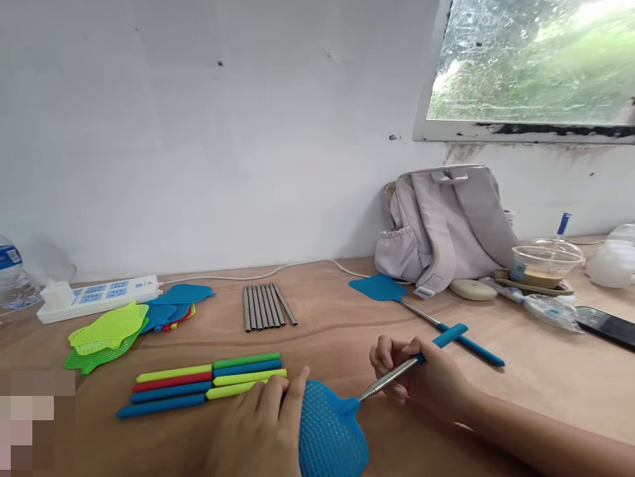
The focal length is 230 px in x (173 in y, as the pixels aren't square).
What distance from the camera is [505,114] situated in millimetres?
776

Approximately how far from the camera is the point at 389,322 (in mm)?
439

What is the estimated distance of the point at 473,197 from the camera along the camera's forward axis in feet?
2.012

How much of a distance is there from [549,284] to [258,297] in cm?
59.6

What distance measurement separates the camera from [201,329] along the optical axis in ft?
1.229

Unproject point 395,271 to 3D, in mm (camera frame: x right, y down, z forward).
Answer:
(179, 102, 576)

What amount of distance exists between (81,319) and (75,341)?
7.6cm

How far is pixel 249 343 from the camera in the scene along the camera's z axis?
0.354 m

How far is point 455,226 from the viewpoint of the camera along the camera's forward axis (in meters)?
0.628

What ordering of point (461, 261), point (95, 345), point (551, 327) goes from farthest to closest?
1. point (461, 261)
2. point (551, 327)
3. point (95, 345)

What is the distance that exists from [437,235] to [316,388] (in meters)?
0.459

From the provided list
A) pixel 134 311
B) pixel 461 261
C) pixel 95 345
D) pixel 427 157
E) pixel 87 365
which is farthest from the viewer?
pixel 427 157

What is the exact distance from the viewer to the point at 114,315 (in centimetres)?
37.6

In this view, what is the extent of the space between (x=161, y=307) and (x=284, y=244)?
0.358m

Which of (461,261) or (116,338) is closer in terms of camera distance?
(116,338)

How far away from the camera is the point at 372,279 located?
1.942ft

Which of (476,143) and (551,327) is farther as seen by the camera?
(476,143)

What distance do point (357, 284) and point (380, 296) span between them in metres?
0.063

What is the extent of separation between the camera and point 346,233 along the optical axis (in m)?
0.703

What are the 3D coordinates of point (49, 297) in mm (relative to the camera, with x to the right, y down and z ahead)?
(-502, 148, 355)

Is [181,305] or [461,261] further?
[461,261]

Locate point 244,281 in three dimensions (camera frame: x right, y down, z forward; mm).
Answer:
(-182, 142, 546)

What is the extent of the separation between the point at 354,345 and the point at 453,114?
0.829 m
